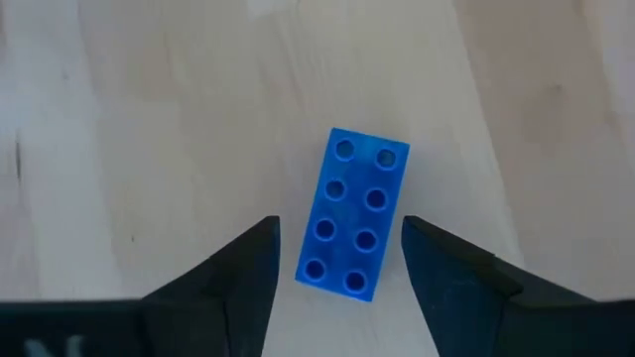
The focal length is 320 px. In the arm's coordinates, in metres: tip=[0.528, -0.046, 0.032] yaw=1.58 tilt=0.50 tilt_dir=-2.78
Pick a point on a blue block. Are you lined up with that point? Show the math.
Blue block: pixel (347, 233)
Spot straight below the gripper: (352, 230)
Error right in the image ≈ -0.002 m
Error up in the image ≈ -0.001 m
Image right, in the arm's axes = (cos(yaw), sin(yaw)) = (cos(1.58), sin(1.58)) = (-0.009, 1.000)
Image up, in the arm's axes = (-sin(yaw), cos(yaw)) = (-1.000, -0.009)
Move = error right * image right + error up * image up = -0.002 * (-0.009, 1.000) + (-0.001) * (-1.000, -0.009) = (0.001, -0.002) m
Target = tip + move = (0.528, -0.046) + (0.001, -0.002) = (0.529, -0.048) m
Length of the move = sqrt(0.001^2 + (-0.002)^2) = 0.002 m
Lined up (within 0.02 m)? 0.002 < 0.02, so yes
